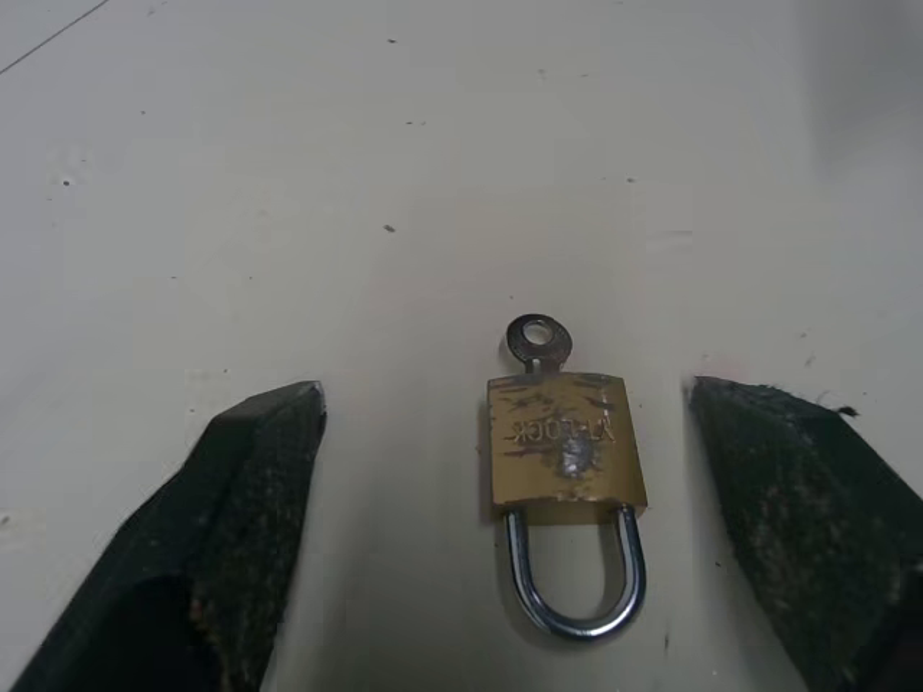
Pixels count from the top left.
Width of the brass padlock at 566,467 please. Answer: 0.9 inches
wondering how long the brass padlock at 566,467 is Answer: 2.1 inches
